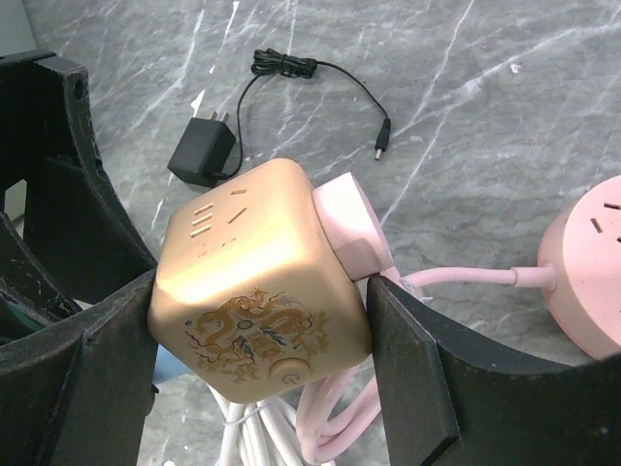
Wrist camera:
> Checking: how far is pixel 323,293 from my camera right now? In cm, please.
Roughly 11.6 cm.
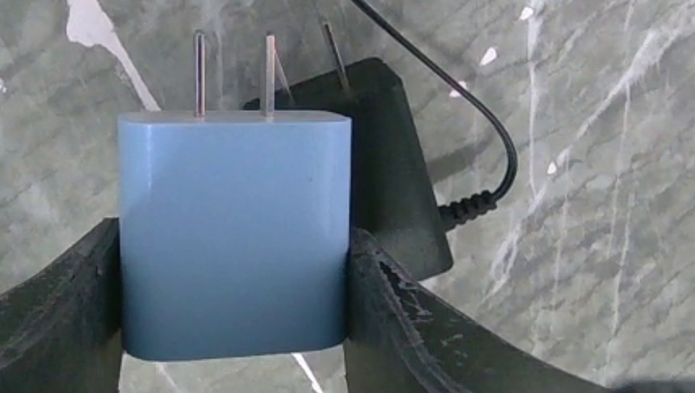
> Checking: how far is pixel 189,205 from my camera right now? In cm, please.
Roughly 11.7 cm.
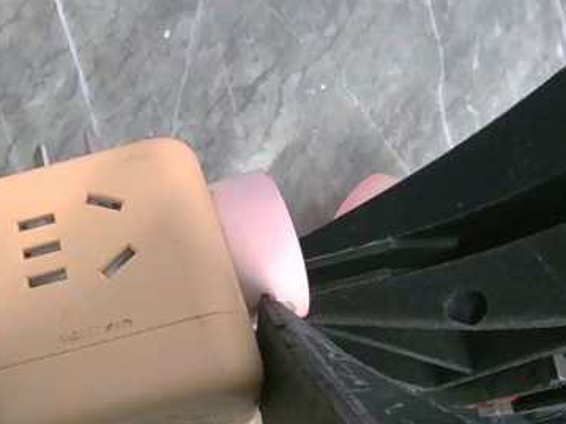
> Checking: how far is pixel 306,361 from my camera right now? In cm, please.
Roughly 10.9 cm.
